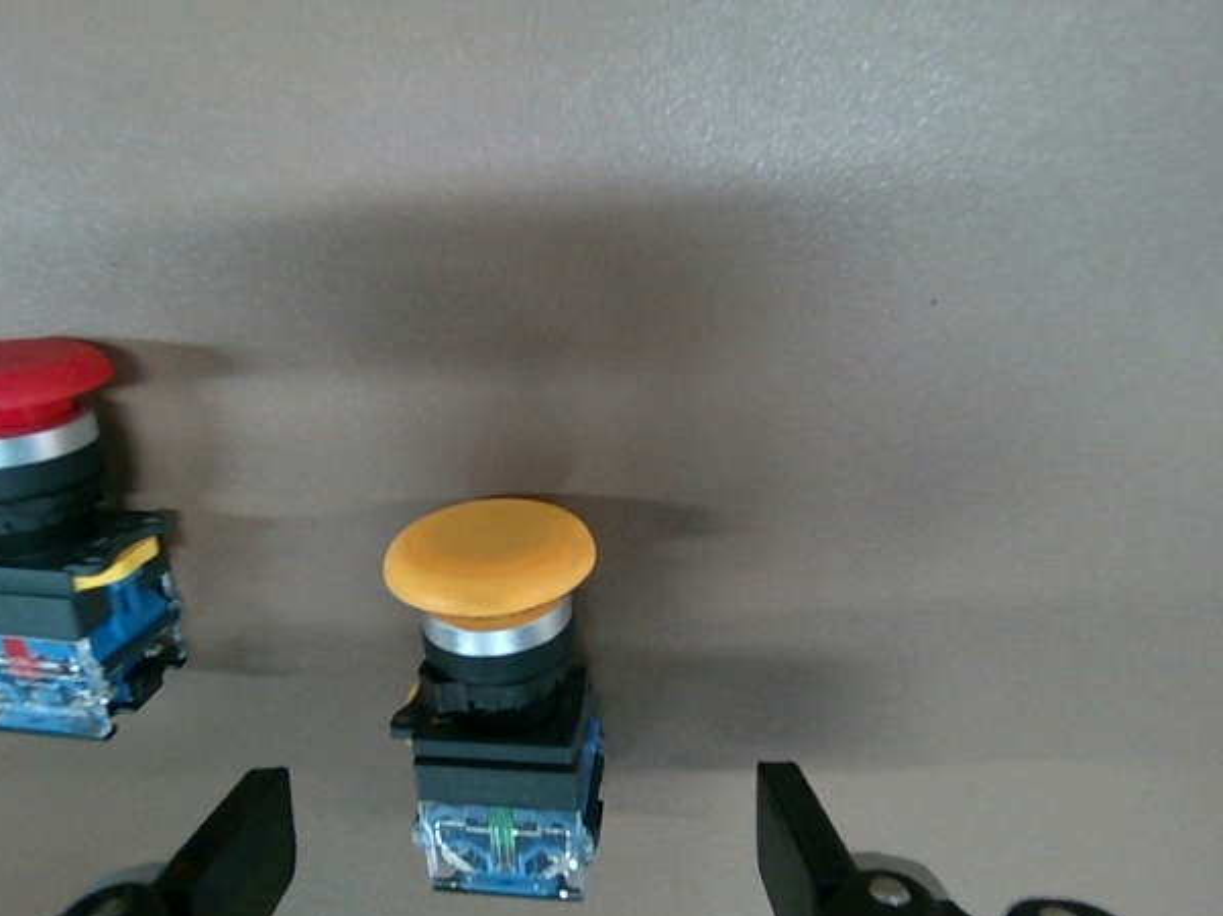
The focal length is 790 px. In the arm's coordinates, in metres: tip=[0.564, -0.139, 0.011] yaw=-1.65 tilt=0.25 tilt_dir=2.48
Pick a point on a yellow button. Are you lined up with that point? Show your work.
Yellow button: at (483, 564)
Where the gripper would land: (524, 778)
Error right in the picture ≈ -0.005 m
Error up in the picture ≈ 0.051 m
Picture right, in the arm's axes = (cos(yaw), sin(yaw)) = (cos(-1.65), sin(-1.65)) = (-0.079, -0.997)
Picture up, in the arm's axes = (-sin(yaw), cos(yaw)) = (0.997, -0.079)
Move = error right × picture right + error up × picture up = -0.005 × (-0.079, -0.997) + 0.051 × (0.997, -0.079) = (0.051, 0.001) m
New position = tip + move = (0.564, -0.139) + (0.051, 0.001) = (0.615, -0.138) m
Distance to move = √(0.051² + 0.001²) = 0.051 m
Lined up (within 0.02 m)? 0.051 ≥ 0.02, so no
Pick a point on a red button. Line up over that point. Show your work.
Red button: at (5, 387)
Where the gripper would land: (524, 778)
Error right in the picture ≈ -0.094 m
Error up in the picture ≈ 0.083 m
Picture right, in the arm's axes = (cos(yaw), sin(yaw)) = (cos(-1.65), sin(-1.65)) = (-0.079, -0.997)
Picture up, in the arm's axes = (-sin(yaw), cos(yaw)) = (0.997, -0.079)
Move = error right × picture right + error up × picture up = -0.094 × (-0.079, -0.997) + 0.083 × (0.997, -0.079) = (0.090, 0.087) m
New position = tip + move = (0.564, -0.139) + (0.090, 0.087) = (0.654, -0.052) m
Distance to move = √(0.090² + 0.087²) = 0.125 m
Lined up to begin with (within 0.02 m)? 0.125 ≥ 0.02, so no
